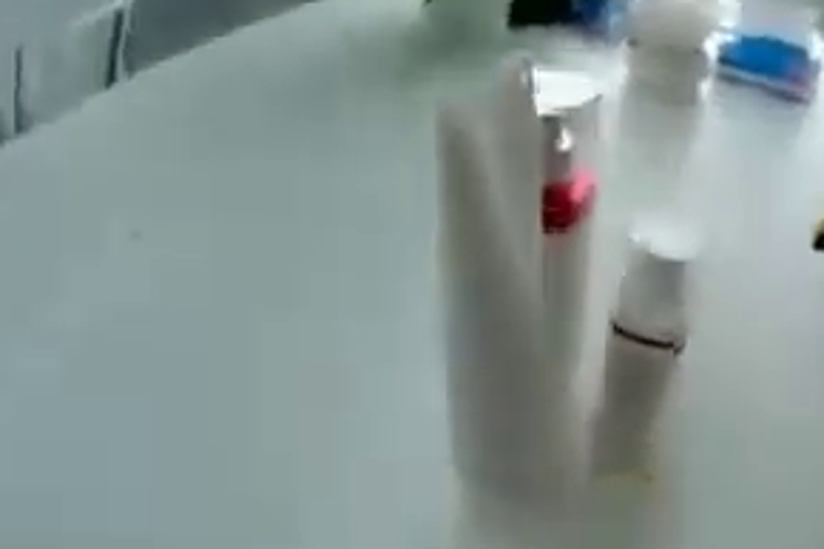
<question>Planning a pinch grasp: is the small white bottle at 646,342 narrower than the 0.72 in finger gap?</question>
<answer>no</answer>
